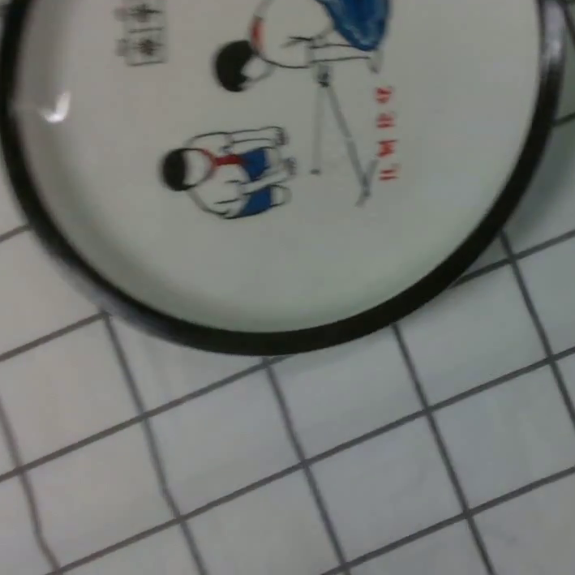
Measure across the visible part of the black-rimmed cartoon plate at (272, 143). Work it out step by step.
Actual size ≈ 17.3 cm
Edges: (9, 172), (531, 172)
Size in pixels = 531 - 9 = 522 px
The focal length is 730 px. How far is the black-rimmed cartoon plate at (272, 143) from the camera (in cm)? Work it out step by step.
Distance from the camera = focal length · actual size / size in pixels = 730 · 17.3 / 522 = 24.2 cm
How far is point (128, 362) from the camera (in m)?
0.265
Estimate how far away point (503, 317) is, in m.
0.263
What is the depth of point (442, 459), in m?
0.264
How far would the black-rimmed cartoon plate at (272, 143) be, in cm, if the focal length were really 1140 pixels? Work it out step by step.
Distance from the camera = focal length · actual size / size in pixels = 1140 · 17.3 / 522 = 37.8 cm
